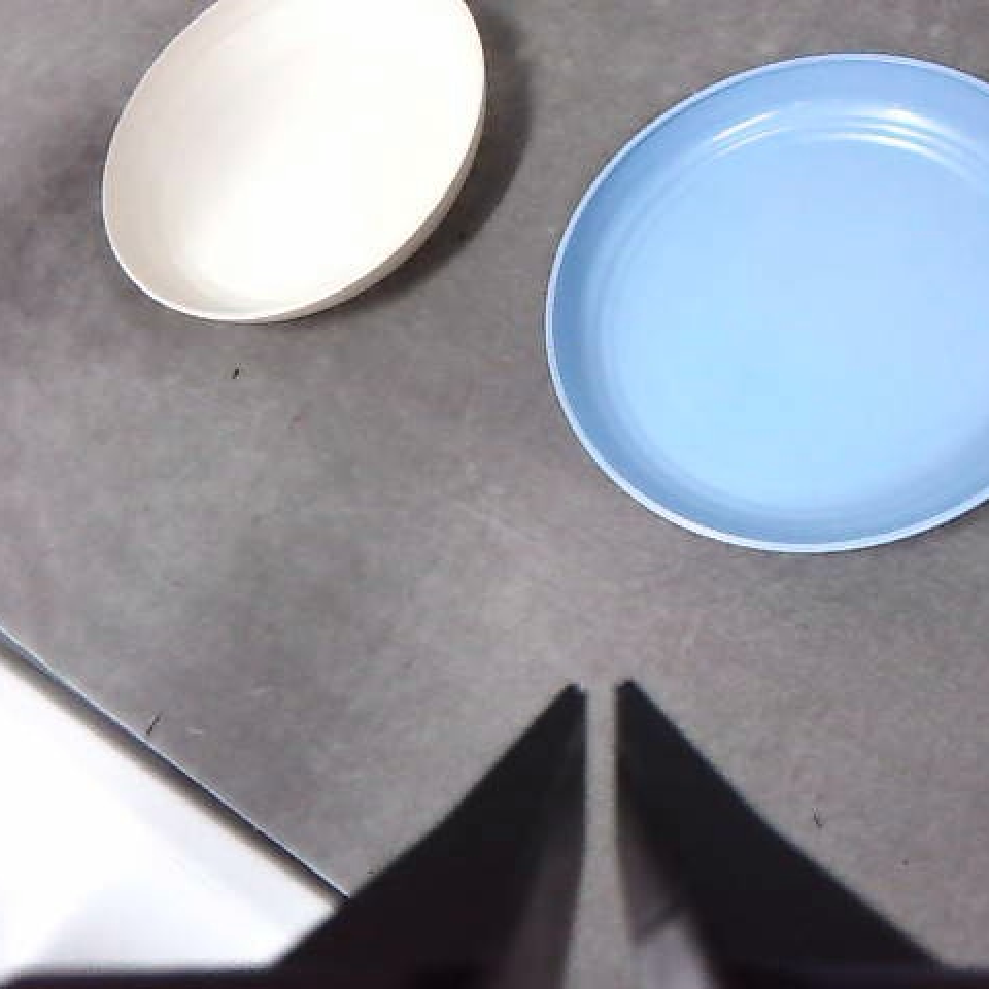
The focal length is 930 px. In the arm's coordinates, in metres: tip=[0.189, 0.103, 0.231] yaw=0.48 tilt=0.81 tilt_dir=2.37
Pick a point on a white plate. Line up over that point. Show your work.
White plate: at (297, 151)
Where the gripper would land: (794, 813)
Offset right in the picture ≈ -0.212 m
Offset up in the picture ≈ 0.304 m
Picture right, in the arm's axes = (cos(yaw), sin(yaw)) = (cos(0.48), sin(0.48)) = (0.887, 0.462)
Picture up, in the arm's axes = (-sin(yaw), cos(yaw)) = (-0.462, 0.887)
Move = offset right · picture right + offset up · picture up = -0.212 · (0.887, 0.462) + 0.304 · (-0.462, 0.887) = (-0.328, 0.172) m
Target = tip + move = (0.189, 0.103) + (-0.328, 0.172) = (-0.139, 0.275) m
Length of the move = √((-0.328)² + 0.172²) = 0.370 m
Already lined up (within 0.02 m)? 0.370 ≥ 0.02, so no
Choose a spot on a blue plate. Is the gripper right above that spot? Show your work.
Blue plate: at (833, 299)
Where the gripper would land: (794, 813)
Offset right in the picture ≈ 0.030 m
Offset up in the picture ≈ 0.185 m
Picture right, in the arm's axes = (cos(yaw), sin(yaw)) = (cos(0.48), sin(0.48)) = (0.887, 0.462)
Picture up, in the arm's axes = (-sin(yaw), cos(yaw)) = (-0.462, 0.887)
Move = offset right · picture right + offset up · picture up = 0.030 · (0.887, 0.462) + 0.185 · (-0.462, 0.887) = (-0.059, 0.178) m
Target = tip + move = (0.189, 0.103) + (-0.059, 0.178) = (0.130, 0.281) m
Length of the move = √((-0.059)² + 0.178²) = 0.188 m
Lined up (within 0.02 m)? 0.188 ≥ 0.02, so no
